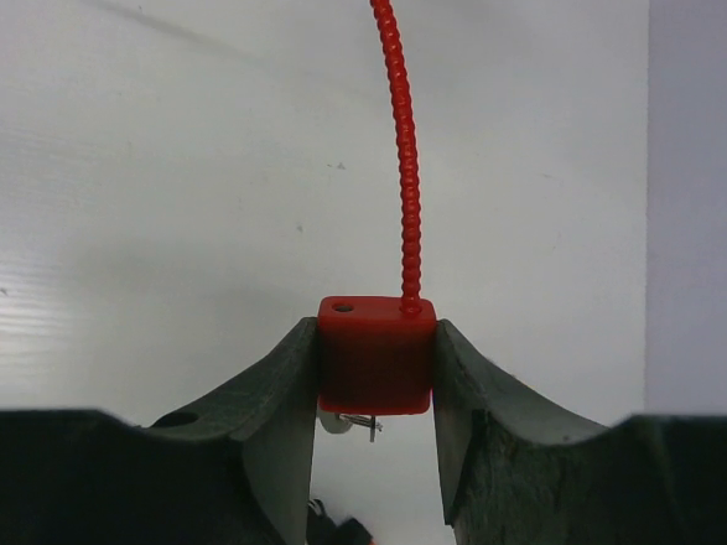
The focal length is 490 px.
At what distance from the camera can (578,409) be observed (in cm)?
51.0

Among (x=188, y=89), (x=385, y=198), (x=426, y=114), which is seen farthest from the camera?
(x=426, y=114)

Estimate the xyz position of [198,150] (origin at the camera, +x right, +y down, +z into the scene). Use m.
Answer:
(-0.110, -0.082, 0.326)

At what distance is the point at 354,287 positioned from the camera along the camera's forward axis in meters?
0.380

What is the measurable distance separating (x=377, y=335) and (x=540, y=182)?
423mm

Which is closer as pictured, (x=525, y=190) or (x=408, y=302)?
(x=408, y=302)

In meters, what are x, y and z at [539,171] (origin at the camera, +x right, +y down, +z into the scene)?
(0.183, -0.105, 0.497)

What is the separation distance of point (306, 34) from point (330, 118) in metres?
0.066

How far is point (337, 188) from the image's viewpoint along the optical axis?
377 millimetres

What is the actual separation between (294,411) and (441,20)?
0.439 meters

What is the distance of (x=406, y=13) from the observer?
42.0 centimetres

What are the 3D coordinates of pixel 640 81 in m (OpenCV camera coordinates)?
(0.355, -0.245, 0.603)

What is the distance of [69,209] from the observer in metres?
0.288

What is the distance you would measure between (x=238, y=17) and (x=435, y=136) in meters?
0.185

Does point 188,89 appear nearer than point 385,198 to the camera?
Yes

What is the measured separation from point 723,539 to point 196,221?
0.327 meters

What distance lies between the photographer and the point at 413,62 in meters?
0.421

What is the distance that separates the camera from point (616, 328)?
551mm

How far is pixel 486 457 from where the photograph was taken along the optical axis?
7.1cm

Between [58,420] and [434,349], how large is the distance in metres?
0.106

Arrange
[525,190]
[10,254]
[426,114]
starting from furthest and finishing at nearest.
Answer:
1. [525,190]
2. [426,114]
3. [10,254]

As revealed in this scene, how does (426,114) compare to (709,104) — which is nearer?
(426,114)

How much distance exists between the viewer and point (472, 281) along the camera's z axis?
0.442 metres
